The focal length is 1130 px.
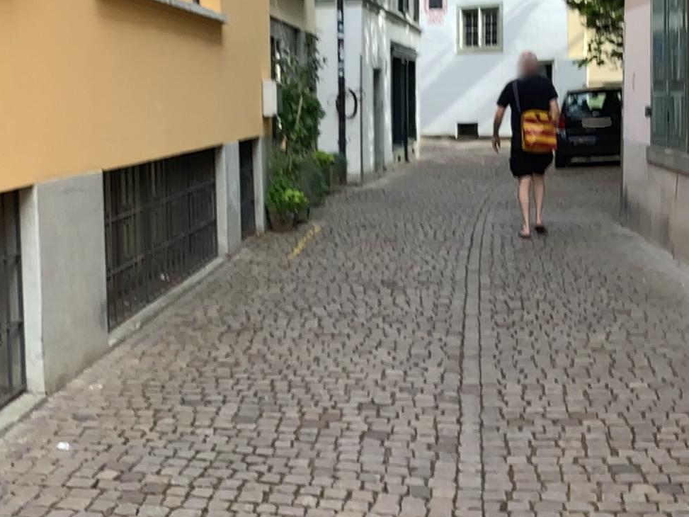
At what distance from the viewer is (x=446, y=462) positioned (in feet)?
14.8

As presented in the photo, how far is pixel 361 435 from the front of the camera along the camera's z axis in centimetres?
485

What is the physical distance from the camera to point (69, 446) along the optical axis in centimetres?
466

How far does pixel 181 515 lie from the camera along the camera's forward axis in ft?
12.9
